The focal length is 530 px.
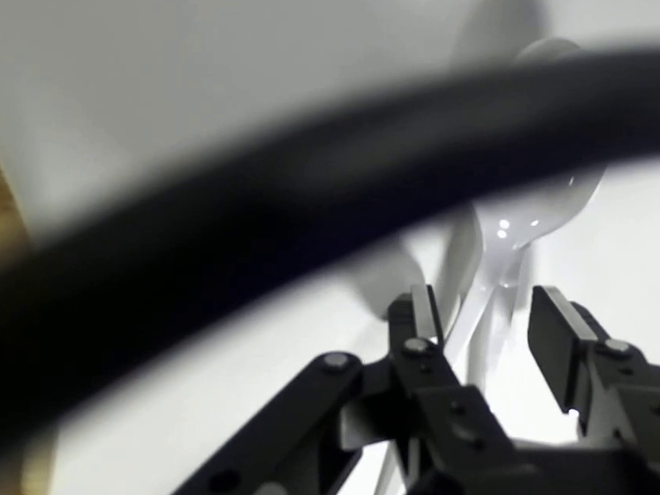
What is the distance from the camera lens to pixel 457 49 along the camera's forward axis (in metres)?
0.15

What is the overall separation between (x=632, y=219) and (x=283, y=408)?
0.433 ft

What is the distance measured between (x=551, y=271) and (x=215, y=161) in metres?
0.11

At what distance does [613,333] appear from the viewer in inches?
6.92

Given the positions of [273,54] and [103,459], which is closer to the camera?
[273,54]

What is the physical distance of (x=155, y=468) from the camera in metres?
0.17

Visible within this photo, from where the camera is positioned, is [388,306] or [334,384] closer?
[334,384]

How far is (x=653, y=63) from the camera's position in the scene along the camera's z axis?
156 mm

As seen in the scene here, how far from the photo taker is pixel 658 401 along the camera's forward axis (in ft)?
0.30

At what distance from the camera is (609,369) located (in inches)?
4.28

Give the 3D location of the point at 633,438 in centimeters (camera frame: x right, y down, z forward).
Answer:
(4.9, 3.1, 8.2)

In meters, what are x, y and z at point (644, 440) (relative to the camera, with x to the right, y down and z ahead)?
(0.050, 0.031, 0.080)

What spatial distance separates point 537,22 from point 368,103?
0.177 ft

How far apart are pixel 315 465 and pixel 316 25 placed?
0.356 ft

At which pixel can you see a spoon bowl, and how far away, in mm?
(515,222), 162 mm

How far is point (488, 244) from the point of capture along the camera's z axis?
163mm

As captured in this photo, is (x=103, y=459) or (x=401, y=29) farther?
(x=103, y=459)

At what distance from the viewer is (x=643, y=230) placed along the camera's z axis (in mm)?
168
